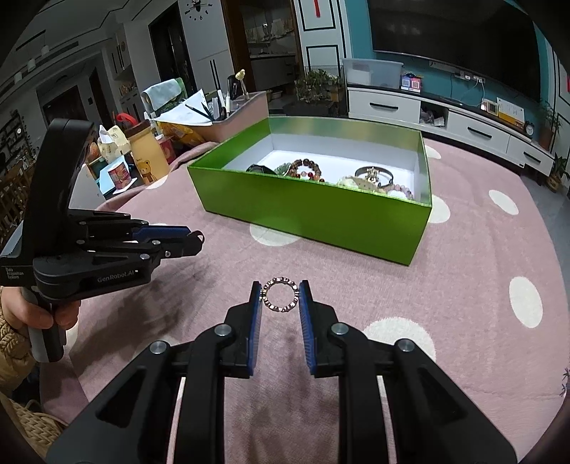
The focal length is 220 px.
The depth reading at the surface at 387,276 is 19.0 cm.
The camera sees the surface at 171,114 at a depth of 51.1 cm.
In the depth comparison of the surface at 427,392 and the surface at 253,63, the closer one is the surface at 427,392.
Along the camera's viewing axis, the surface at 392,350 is 6.5 cm out.
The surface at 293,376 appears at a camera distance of 14.0 cm.
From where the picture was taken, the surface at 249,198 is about 23.9 cm away.
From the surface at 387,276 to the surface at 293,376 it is 12.4 cm.
